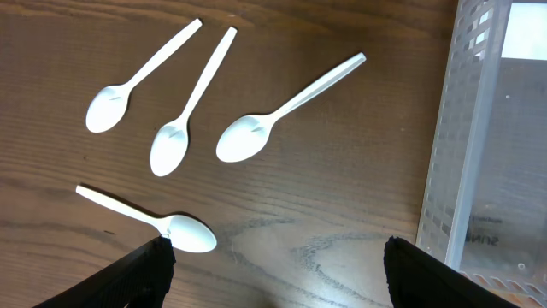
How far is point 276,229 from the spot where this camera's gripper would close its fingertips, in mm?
188

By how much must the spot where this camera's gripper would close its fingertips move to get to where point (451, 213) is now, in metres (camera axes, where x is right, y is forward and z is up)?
(0.126, 0.100, -0.008)

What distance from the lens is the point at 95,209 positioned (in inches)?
12.11

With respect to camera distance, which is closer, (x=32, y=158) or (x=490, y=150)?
(x=490, y=150)

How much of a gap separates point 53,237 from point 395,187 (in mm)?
381

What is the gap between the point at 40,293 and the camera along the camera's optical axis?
1.076ft

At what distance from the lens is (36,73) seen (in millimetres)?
305

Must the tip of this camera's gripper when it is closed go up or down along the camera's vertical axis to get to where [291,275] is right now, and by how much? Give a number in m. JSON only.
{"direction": "down", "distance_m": 0.088}

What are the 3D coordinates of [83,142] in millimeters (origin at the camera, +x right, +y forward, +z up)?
(-212, 303, 13)

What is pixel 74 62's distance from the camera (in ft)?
0.974

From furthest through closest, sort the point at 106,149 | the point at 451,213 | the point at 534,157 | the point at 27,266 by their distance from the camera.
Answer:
the point at 27,266 → the point at 106,149 → the point at 534,157 → the point at 451,213

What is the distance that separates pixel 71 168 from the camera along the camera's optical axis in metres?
0.308

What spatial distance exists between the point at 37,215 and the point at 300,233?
30.6cm

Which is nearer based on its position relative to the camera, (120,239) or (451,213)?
(451,213)

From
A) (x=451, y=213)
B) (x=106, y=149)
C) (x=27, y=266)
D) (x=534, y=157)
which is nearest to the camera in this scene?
(x=451, y=213)

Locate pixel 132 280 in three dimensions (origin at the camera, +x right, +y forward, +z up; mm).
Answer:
(-39, 74, -34)

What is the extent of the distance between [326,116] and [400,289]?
7.66 inches

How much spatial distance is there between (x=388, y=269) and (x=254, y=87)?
214 mm

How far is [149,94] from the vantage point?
11.30 inches

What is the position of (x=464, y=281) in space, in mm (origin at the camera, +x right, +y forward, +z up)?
(43, 63, -29)

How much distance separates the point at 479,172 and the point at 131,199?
346 millimetres

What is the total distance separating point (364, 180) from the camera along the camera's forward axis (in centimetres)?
26.3

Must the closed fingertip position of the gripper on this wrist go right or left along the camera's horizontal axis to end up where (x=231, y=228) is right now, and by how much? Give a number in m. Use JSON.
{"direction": "left", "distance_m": 0.045}

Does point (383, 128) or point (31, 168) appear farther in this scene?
point (31, 168)

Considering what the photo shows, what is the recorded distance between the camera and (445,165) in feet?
0.731

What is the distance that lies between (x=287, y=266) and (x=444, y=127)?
19.5cm

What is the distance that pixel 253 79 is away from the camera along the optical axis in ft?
0.886
